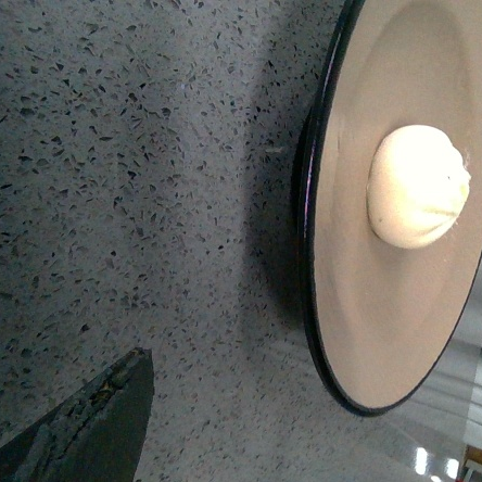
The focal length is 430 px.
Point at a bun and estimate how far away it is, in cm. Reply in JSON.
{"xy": [417, 186], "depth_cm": 18.6}
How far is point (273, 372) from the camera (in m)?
0.211
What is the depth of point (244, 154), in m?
0.166
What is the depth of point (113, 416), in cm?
8.2
